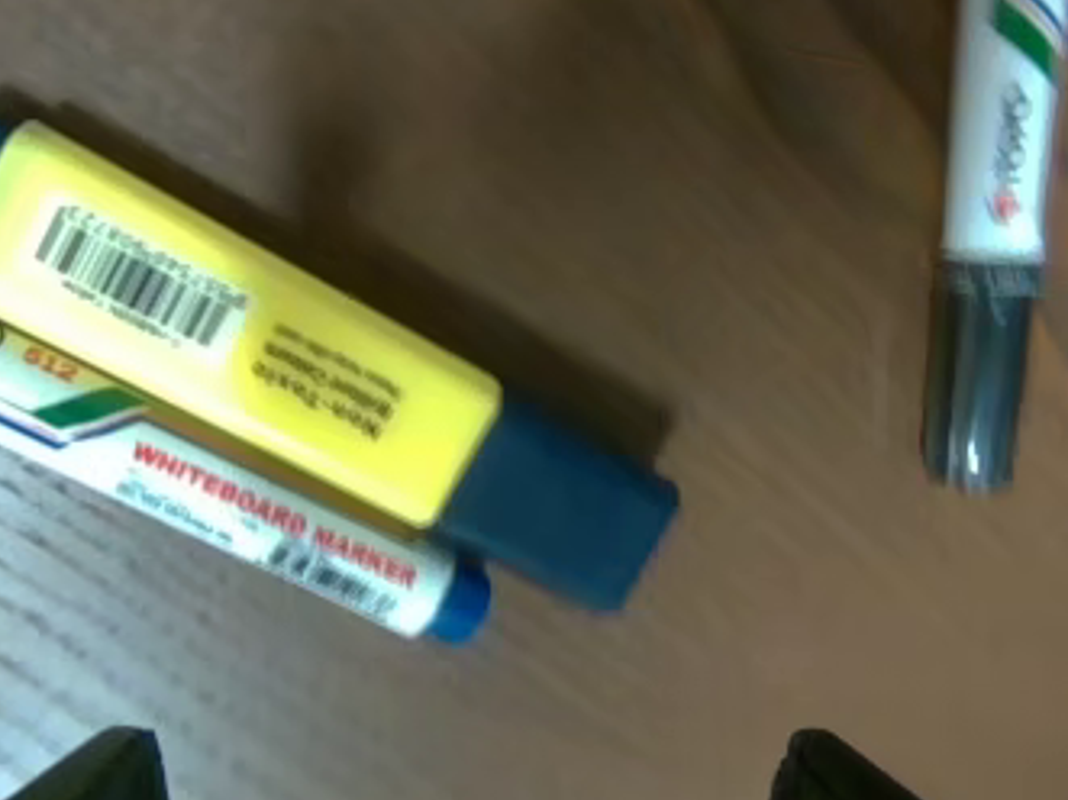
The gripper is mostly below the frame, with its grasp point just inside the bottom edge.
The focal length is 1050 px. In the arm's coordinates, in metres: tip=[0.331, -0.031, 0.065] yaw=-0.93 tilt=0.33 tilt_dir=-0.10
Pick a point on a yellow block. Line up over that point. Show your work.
Yellow block: at (227, 346)
Spot straight below the gripper: (359, 556)
Gap right in the picture ≈ -0.017 m
Gap up in the picture ≈ 0.032 m
Picture right, in the arm's axes = (cos(yaw), sin(yaw)) = (cos(-0.93), sin(-0.93)) = (0.598, -0.802)
Picture up, in the arm's axes = (-sin(yaw), cos(yaw)) = (0.802, 0.598)
Move = gap right × picture right + gap up × picture up = -0.017 × (0.598, -0.802) + 0.032 × (0.802, 0.598) = (0.015, 0.033) m
New position = tip + move = (0.331, -0.031) + (0.015, 0.033) = (0.346, 0.002) m
Distance to move = √(0.015² + 0.033²) = 0.036 m
Lined up before moving (within 0.02 m)? 0.036 ≥ 0.02, so no
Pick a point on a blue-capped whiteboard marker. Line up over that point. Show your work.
Blue-capped whiteboard marker: at (227, 498)
Spot straight below the gripper: (359, 556)
Gap right in the picture ≈ -0.019 m
Gap up in the picture ≈ 0.010 m
Picture right, in the arm's axes = (cos(yaw), sin(yaw)) = (cos(-0.93), sin(-0.93)) = (0.598, -0.802)
Picture up, in the arm's axes = (-sin(yaw), cos(yaw)) = (0.802, 0.598)
Move = gap right × picture right + gap up × picture up = -0.019 × (0.598, -0.802) + 0.010 × (0.802, 0.598) = (-0.003, 0.021) m
New position = tip + move = (0.331, -0.031) + (-0.003, 0.021) = (0.328, -0.010) m
Distance to move = √((-0.003)² + 0.021²) = 0.021 m
Lined up before moving (within 0.02 m)? 0.021 ≥ 0.02, so no
